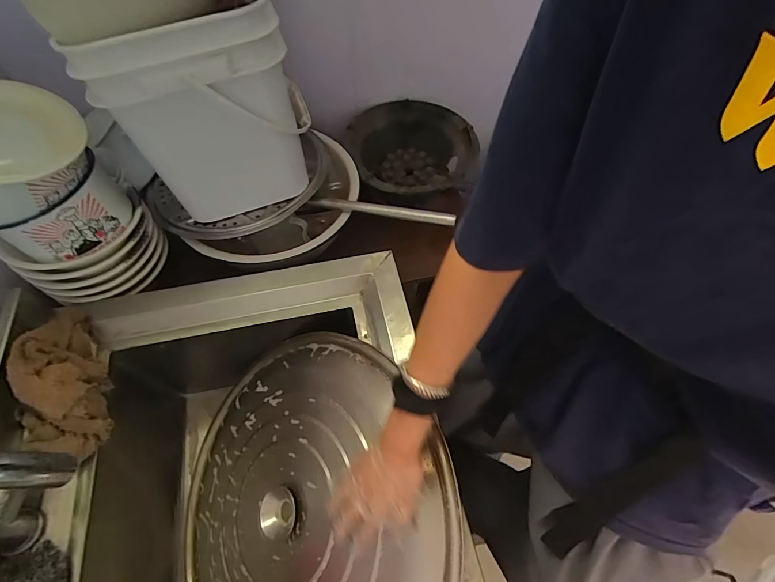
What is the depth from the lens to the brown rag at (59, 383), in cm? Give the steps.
Edges: (78, 308), (78, 460)
Real size parallel to the image plane ≈ 20.6 cm
Apparent size = 460 − 308 = 152 px
Focal length ≈ 390 px
Distance from the camera = focal length × real size / apparent size = 390 × 20.6 / 152 = 52.9 cm
